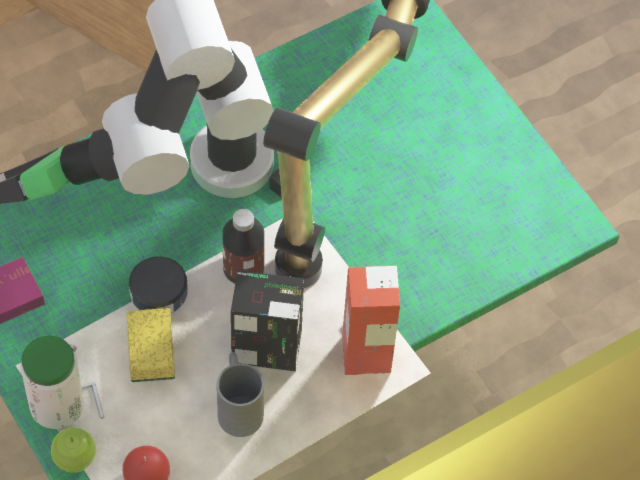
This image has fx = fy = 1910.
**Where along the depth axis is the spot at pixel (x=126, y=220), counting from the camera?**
9.4 ft

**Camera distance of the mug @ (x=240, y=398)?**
8.9 ft

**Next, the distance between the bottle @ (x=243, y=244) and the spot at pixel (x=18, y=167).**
1.2 ft

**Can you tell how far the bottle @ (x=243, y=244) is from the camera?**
9.0 ft

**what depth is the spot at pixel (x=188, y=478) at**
8.7 ft

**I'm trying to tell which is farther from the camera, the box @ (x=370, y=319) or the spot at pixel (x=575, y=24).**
The spot at pixel (x=575, y=24)

